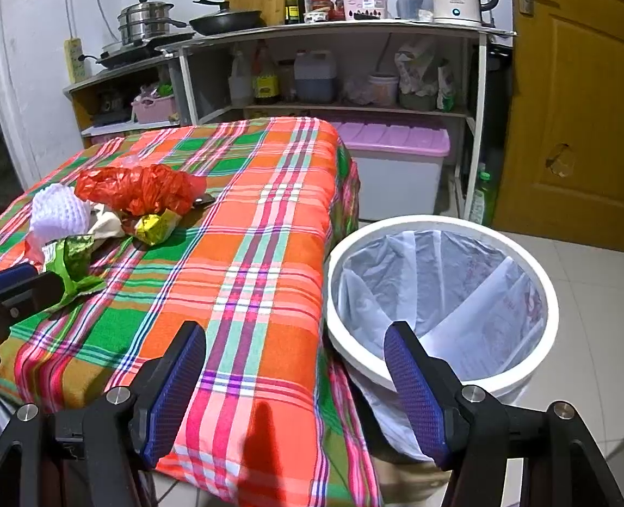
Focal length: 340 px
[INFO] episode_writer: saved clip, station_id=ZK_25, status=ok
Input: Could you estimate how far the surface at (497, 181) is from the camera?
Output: That's 1059 mm.
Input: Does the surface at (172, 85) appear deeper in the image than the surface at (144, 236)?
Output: yes
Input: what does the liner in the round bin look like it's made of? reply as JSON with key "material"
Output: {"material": "thin translucent plastic"}
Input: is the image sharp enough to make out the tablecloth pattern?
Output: Yes, the plaid pattern on the cloth is clearly visible.
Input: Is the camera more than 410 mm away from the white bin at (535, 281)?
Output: no
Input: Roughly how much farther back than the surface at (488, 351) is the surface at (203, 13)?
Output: Estimated 882 mm.
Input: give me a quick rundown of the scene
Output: A table with a colorful plaid cloth has some crumpled bags and wrappers on it, next to a lined white bin on a tiled floor. Behind them are metal-framed shelves with pots, bottles and a storage box, and a brown door is on the right. Black gripper parts show along the bottom and left edges.
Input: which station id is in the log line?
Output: The station id is ZK_25.
